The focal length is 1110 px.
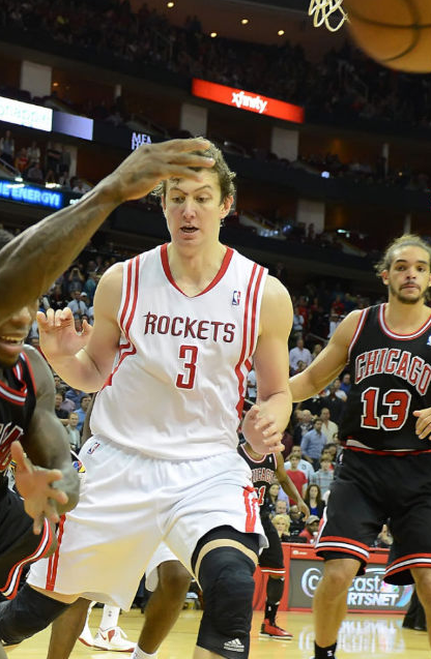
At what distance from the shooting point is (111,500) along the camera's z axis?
405cm

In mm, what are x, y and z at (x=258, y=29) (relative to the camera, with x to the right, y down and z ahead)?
(1372, -9660, 36659)

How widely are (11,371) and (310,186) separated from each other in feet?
102

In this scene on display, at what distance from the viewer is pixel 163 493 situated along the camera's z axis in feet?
13.0

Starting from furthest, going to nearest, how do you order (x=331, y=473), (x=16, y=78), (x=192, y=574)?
(x=16, y=78)
(x=331, y=473)
(x=192, y=574)

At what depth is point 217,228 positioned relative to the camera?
4.30 m

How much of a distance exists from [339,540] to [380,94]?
104ft

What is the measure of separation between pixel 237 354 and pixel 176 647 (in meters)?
5.42

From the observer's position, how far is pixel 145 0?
3500 cm

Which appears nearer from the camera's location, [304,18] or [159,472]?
[159,472]

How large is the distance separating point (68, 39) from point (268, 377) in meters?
27.2

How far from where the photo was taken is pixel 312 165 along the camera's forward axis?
34.7 meters

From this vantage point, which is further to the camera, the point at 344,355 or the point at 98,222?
the point at 344,355

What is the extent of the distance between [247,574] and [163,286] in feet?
4.03

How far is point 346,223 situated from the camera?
3742 cm

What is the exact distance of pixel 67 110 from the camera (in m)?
30.2

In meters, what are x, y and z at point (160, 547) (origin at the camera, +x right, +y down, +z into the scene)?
(-0.22, 0.86, 4.33)

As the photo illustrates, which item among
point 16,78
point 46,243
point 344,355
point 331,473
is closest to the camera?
point 46,243

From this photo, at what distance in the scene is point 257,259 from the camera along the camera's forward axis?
1247 inches

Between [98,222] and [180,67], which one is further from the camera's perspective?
[180,67]

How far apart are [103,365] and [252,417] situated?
836mm

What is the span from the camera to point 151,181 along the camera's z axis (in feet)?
8.84

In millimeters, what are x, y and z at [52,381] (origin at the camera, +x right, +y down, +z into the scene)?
(-482, 153, 3267)
